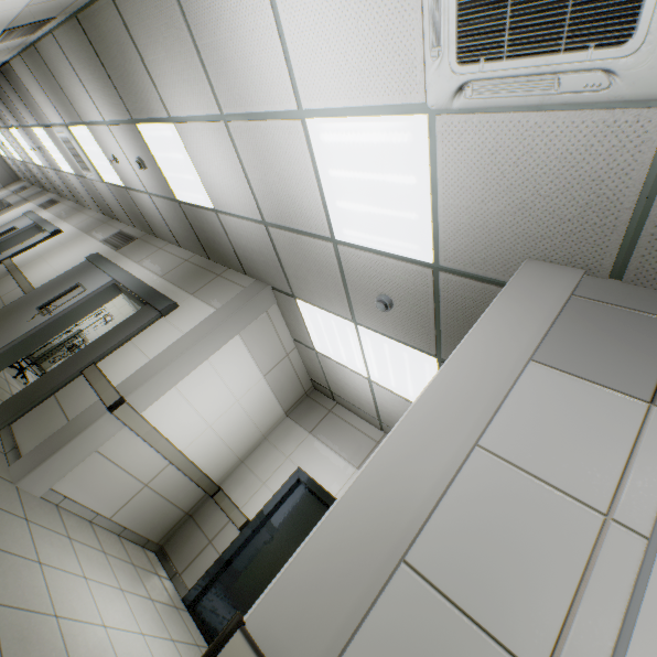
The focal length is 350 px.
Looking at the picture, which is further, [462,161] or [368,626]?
[462,161]

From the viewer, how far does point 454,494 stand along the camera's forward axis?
125 centimetres

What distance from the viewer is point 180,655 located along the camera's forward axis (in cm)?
327

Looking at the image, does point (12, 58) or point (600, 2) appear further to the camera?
point (12, 58)

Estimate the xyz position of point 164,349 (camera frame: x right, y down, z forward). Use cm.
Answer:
(-196, 26, 421)

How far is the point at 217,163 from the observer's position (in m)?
3.63

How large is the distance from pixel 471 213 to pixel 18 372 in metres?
7.87

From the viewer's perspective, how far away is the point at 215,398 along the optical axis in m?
4.70

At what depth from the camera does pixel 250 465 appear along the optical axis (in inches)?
214

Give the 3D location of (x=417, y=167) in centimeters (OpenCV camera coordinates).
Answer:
(53, -96, 213)

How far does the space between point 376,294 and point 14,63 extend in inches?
293

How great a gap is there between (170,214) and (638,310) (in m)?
5.75

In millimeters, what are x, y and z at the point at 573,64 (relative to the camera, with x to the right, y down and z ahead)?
(923, -993, 1351)

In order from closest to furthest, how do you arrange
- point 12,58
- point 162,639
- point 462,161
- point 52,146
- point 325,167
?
point 462,161, point 325,167, point 162,639, point 12,58, point 52,146

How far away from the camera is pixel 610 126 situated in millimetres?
1433

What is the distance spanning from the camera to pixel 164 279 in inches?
219

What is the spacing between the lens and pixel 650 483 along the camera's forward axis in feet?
3.72

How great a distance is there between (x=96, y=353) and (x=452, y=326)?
422 centimetres

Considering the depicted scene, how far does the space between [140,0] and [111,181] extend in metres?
4.37

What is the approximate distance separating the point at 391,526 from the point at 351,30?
235cm

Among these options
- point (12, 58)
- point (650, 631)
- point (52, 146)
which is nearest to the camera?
point (650, 631)

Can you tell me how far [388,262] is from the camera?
2.84 m

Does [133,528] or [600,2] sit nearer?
[600,2]
